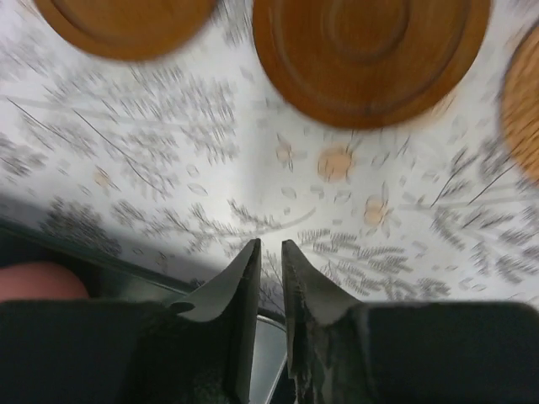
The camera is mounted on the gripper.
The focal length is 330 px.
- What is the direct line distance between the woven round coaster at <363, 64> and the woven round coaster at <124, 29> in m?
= 0.12
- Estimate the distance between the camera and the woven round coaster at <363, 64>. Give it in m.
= 0.16
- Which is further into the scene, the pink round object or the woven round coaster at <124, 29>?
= pink round object
